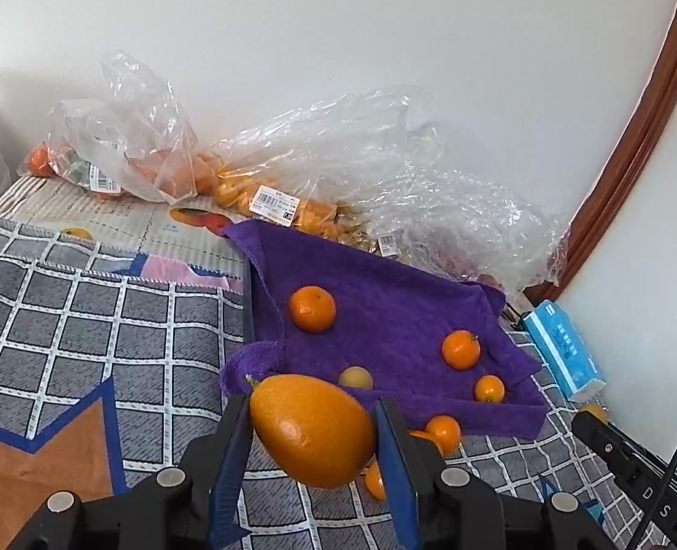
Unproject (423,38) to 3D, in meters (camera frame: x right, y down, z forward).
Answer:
(0.126, -0.340, 0.455)

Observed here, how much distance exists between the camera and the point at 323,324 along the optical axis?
1.048 feet

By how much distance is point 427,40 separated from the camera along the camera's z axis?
45.9 centimetres

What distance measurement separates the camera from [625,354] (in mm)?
575

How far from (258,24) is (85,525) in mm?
517

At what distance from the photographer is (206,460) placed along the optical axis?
7.7 cm

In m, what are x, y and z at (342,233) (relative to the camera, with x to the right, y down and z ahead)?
(0.006, -0.053, 0.487)

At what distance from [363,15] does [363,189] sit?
0.818 ft

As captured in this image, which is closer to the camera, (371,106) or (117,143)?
(117,143)

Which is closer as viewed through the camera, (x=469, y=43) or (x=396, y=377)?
(x=396, y=377)

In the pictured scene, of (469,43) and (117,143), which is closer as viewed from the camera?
(117,143)

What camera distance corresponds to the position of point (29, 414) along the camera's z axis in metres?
0.151

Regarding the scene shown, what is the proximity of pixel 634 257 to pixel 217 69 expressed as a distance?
2.657 feet

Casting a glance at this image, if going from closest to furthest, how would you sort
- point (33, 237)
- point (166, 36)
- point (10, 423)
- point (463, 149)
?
point (10, 423) < point (33, 237) < point (166, 36) < point (463, 149)

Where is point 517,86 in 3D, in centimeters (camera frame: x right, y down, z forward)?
(29.8, -31.6, 52.1)

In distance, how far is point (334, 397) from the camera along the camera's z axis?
0.106m

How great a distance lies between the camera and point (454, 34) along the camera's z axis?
18.01 inches

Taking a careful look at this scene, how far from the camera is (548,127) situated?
0.576 m

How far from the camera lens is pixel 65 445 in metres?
0.152

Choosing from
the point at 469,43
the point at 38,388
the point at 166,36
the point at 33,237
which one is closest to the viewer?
the point at 38,388

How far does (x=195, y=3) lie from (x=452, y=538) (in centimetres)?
54.2

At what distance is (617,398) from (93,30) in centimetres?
105.0

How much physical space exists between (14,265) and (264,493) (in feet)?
0.841
